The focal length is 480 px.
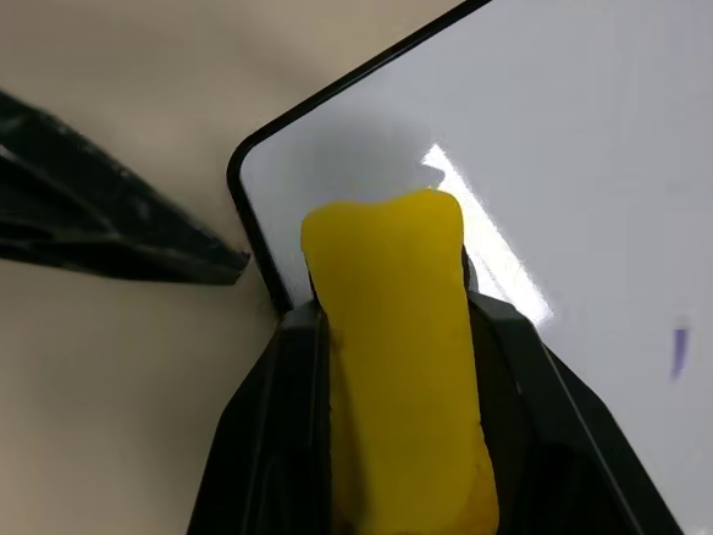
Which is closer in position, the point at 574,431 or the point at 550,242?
the point at 574,431

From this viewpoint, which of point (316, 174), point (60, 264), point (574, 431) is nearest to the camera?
point (574, 431)

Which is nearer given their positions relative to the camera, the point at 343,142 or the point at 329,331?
the point at 329,331

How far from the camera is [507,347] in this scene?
76mm

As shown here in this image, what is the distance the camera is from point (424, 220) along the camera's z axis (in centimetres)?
9.5

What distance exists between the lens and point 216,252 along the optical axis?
0.086 meters

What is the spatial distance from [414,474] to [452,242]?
0.138ft

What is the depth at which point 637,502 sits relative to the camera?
5.7 centimetres

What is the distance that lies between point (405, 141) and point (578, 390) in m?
0.072

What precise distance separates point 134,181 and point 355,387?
0.050 metres

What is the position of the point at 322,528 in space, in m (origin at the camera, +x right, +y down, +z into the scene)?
(-0.005, 0.035, 0.064)

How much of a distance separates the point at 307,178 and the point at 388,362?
0.053 m

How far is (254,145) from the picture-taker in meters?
0.124

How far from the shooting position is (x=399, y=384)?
85 mm

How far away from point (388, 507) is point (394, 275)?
40 mm

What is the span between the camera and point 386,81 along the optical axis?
0.124 metres

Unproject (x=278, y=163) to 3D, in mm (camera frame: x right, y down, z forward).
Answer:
(-19, -26, 121)

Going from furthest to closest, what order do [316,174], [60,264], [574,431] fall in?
[316,174]
[60,264]
[574,431]

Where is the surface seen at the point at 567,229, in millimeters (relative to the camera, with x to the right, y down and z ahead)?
(49, -9, 112)

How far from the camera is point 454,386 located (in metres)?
0.083

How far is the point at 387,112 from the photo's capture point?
121mm
